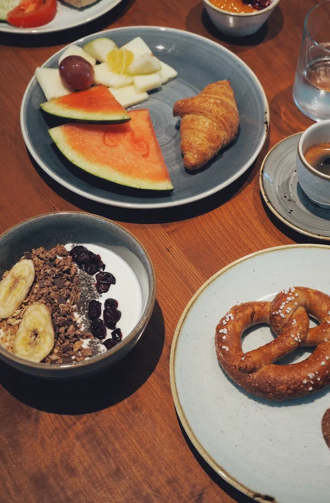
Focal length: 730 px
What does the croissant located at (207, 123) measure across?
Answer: ~7.3 cm
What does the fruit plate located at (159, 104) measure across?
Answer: ~26.6 cm
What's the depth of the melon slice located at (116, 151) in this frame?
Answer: ~78.9 cm
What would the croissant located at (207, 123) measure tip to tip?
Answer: ~10.3 cm
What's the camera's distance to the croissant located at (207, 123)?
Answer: ~78.4 cm
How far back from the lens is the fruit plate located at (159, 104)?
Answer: ~84.5 cm
